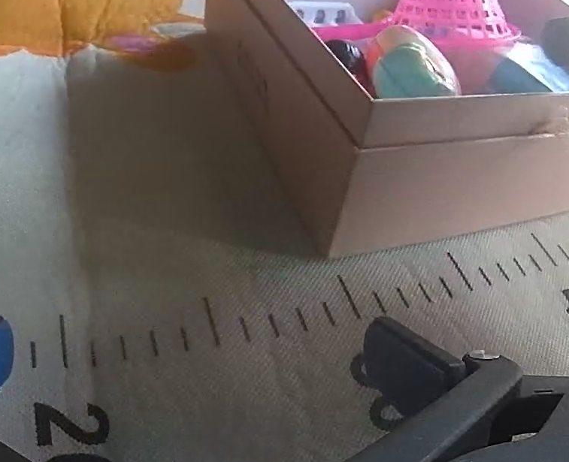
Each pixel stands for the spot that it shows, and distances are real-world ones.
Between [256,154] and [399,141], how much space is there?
0.286 feet

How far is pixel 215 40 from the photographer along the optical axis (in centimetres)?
30.5

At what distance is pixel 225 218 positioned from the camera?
0.220 m

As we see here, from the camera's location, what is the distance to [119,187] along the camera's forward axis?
222mm

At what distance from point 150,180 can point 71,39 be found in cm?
14.6

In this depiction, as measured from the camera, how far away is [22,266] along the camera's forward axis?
18.3 centimetres

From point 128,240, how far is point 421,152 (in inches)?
4.32

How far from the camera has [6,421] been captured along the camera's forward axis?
5.59 inches

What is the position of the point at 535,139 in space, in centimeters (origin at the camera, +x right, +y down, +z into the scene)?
(9.8, -3.3, 20.1)

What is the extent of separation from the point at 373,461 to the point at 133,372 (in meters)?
0.112

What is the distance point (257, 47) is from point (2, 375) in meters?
0.178

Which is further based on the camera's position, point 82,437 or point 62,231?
point 62,231

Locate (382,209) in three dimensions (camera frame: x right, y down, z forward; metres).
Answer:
(0.035, -0.007, 0.199)

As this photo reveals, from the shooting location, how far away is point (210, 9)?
0.309 m

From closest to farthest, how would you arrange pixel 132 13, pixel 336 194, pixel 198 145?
pixel 336 194, pixel 198 145, pixel 132 13

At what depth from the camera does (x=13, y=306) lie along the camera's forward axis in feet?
0.559

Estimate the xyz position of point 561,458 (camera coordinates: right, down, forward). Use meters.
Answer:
(0.039, 0.032, 0.067)

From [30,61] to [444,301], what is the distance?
0.245 meters

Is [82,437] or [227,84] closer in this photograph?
[82,437]

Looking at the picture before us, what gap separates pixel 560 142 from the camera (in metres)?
0.209

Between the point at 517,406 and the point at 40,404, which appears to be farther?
the point at 40,404

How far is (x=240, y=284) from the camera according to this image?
19.8cm

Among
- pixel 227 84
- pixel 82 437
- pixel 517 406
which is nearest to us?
pixel 517 406
